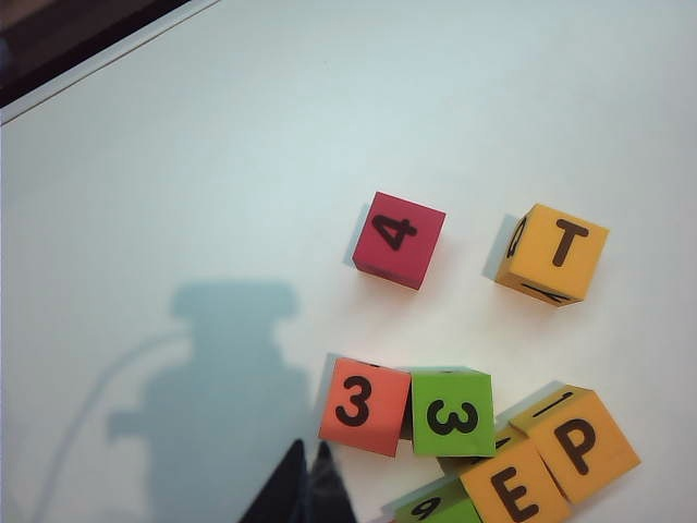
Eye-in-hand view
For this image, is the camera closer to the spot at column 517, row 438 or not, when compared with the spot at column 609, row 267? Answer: yes
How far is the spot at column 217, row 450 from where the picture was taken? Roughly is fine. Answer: The spot at column 217, row 450 sits about 37 cm away.
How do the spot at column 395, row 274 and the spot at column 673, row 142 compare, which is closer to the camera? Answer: The spot at column 395, row 274 is closer to the camera.
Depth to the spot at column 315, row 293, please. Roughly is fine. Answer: That's 38 cm.
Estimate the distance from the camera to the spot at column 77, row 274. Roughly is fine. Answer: The depth is 40 cm.
